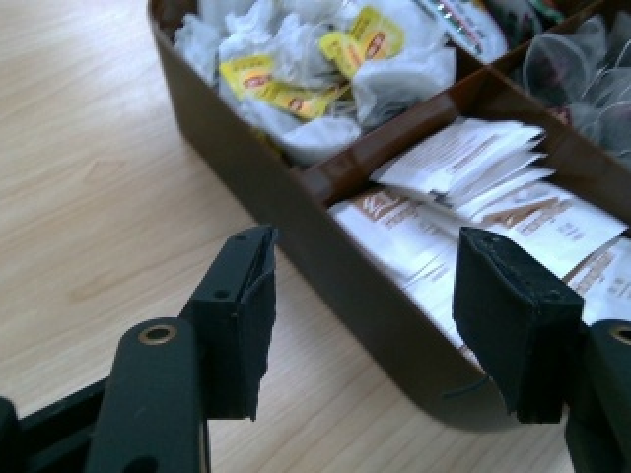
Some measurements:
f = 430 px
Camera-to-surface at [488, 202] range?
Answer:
0.179 m
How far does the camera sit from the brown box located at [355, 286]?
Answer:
0.155 m
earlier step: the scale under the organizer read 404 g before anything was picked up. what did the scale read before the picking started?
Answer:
404 g
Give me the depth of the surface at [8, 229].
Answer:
0.200 m
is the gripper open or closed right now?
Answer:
the gripper is open, with a clear gap between its fingers.
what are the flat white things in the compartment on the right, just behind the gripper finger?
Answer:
printed paper sachets
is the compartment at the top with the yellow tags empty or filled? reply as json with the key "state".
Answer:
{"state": "filled"}
